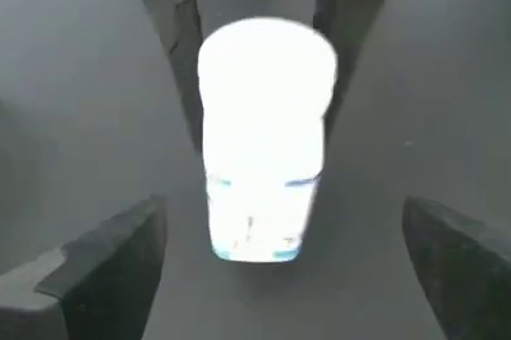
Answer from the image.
(1) Camera-to-white bottle located at column 268, row 60 range?
(a) 8 cm
(b) 12 cm
Solution: b
(2) I'm curious how wide the white bottle located at column 268, row 60 is.
(a) 11 cm
(b) 3 cm
(c) 6 cm
Solution: b
(3) How long is it, the white bottle located at column 268, row 60?
(a) 5 cm
(b) 8 cm
Solution: b
